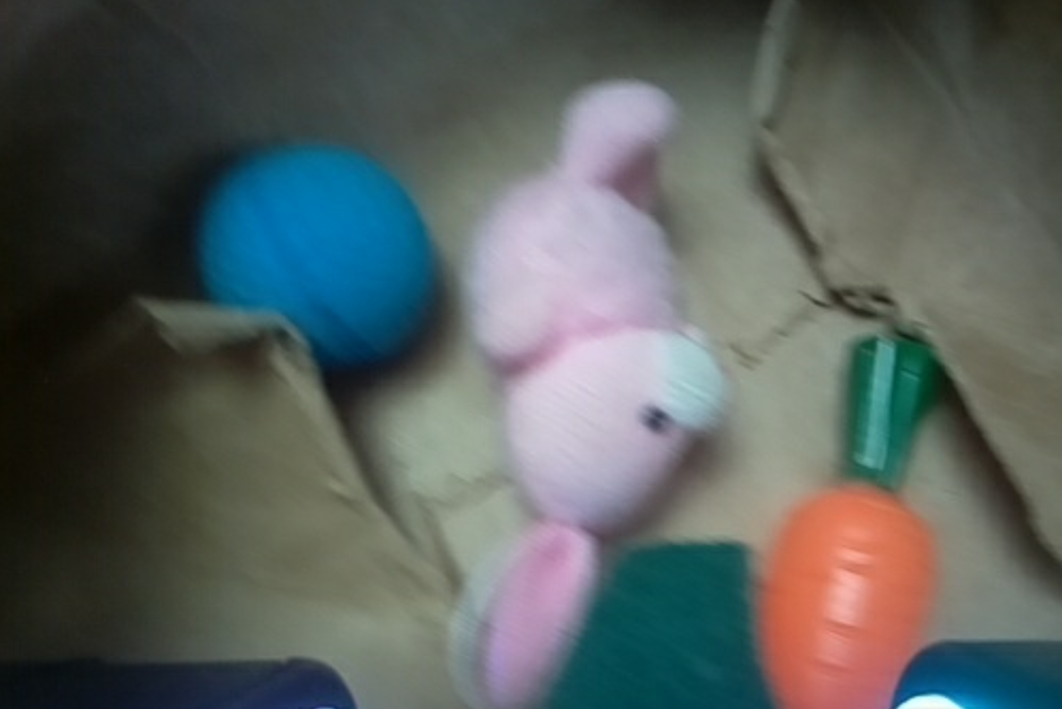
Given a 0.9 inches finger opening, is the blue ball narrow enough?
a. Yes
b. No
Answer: b.
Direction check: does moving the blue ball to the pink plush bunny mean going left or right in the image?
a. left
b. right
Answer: b.
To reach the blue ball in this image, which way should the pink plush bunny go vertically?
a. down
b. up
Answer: b.
